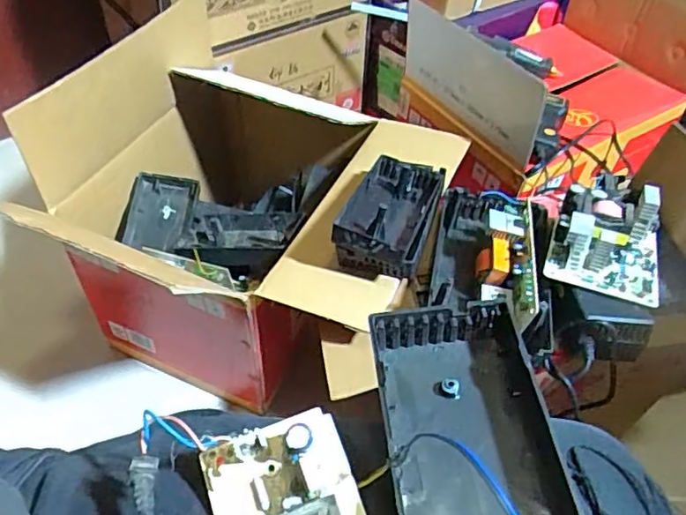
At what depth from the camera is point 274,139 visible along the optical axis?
93.3cm

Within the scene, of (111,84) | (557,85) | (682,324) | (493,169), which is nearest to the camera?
(682,324)

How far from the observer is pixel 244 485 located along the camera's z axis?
0.295 meters

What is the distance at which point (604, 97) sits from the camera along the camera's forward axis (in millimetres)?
963

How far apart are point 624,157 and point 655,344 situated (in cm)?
40.4

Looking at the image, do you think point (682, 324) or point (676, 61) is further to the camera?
point (676, 61)

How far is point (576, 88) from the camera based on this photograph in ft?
3.169

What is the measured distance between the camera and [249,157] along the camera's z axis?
978mm

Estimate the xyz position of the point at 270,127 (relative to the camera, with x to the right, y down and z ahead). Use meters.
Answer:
(-0.113, -0.202, 0.908)

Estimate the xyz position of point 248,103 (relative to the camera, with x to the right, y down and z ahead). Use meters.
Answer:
(-0.140, -0.228, 0.864)

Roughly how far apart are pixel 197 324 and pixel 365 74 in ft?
2.147

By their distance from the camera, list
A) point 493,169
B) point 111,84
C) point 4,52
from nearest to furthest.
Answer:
1. point 111,84
2. point 493,169
3. point 4,52

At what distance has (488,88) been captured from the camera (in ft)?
2.916

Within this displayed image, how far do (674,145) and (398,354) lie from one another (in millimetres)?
524

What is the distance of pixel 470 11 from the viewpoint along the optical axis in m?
1.043

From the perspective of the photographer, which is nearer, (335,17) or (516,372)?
(516,372)

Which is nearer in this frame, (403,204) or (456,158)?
(403,204)

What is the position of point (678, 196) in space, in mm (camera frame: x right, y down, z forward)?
(389, -71, 677)

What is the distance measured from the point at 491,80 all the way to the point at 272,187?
40.7cm

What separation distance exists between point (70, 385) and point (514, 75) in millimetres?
808

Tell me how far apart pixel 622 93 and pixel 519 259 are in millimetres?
529

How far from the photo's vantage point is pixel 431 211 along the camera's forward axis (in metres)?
0.683

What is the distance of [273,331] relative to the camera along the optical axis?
2.674 feet
